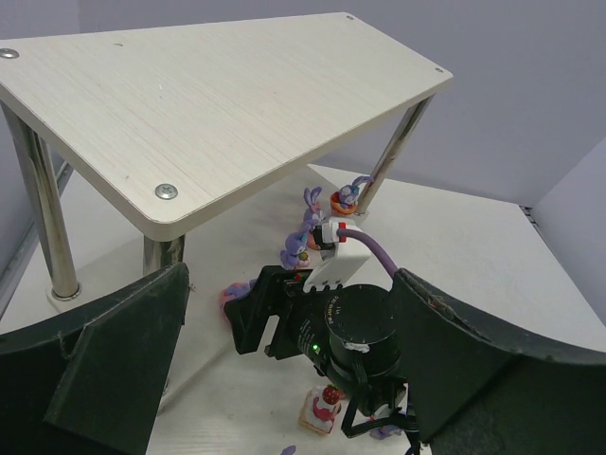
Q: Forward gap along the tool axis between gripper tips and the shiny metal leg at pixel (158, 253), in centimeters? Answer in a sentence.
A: Measured along the approach axis, the fingertips are short of the shiny metal leg at pixel (158, 253) by 5.0 cm.
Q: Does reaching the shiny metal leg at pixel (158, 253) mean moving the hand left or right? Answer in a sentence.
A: The shiny metal leg at pixel (158, 253) is positioned to the gripper's left.
